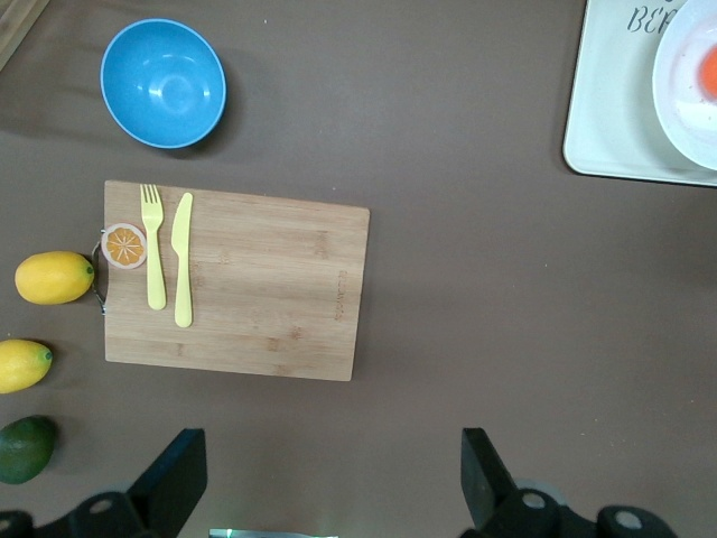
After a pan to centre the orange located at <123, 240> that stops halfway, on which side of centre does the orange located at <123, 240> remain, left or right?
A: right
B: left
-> B
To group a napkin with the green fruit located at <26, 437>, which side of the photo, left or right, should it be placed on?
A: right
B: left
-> B
